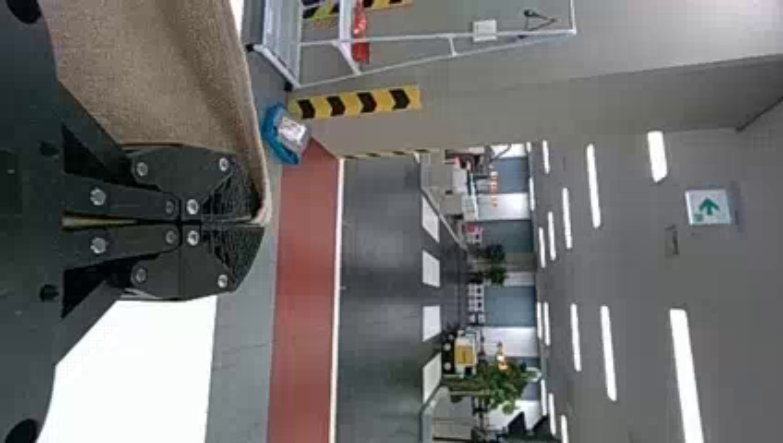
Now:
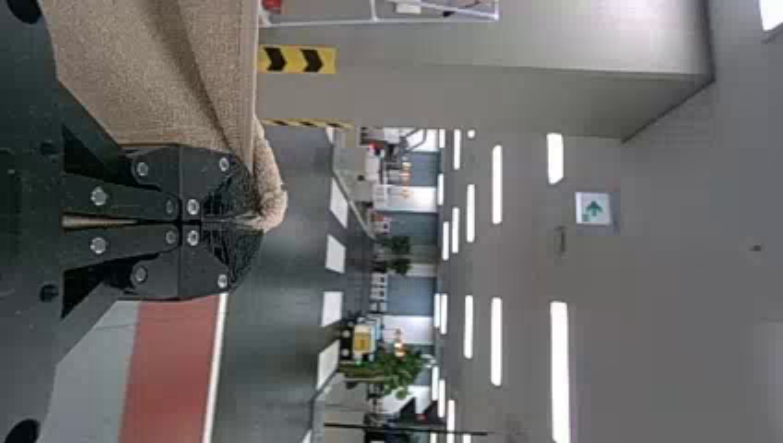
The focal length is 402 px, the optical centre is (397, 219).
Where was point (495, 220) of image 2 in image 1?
[595, 224]
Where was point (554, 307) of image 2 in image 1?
[673, 315]
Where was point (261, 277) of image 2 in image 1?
[364, 296]
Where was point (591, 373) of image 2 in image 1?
[727, 389]
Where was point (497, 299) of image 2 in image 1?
[605, 308]
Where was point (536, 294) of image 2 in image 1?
[651, 300]
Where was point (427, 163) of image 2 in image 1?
[515, 169]
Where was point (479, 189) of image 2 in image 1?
[574, 192]
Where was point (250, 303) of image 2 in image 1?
[358, 321]
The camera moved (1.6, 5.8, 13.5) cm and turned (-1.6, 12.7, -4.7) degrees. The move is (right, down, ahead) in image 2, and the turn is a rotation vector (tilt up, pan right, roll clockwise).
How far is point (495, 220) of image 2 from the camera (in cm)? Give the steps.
Match in image 1: (595, 224)
Lens distortion: small
Corrected for the turn = (595, 224) rotated by (1.6, -12.7, 4.7) degrees = (493, 224)
Parallax in y = 224 - 220 = 4 px, too small to triangulate
Depth by eye ≈ 653.3 cm
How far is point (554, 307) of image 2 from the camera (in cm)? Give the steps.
Match in image 1: (673, 315)
Lens distortion: small
Corrected for the turn = (673, 315) rotated by (1.6, -12.7, 4.7) degrees = (549, 310)
Parallax in x = 549 - 554 = -5 px, too small to triangulate
Depth by eye ≈ 382.3 cm
